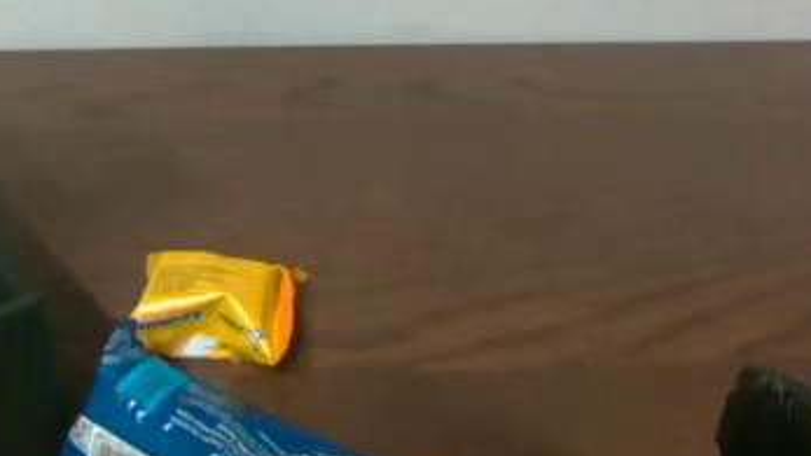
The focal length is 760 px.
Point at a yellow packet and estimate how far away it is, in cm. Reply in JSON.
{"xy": [211, 314], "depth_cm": 30.8}
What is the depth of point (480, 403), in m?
0.303
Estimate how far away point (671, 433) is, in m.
0.290
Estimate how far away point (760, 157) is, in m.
0.462
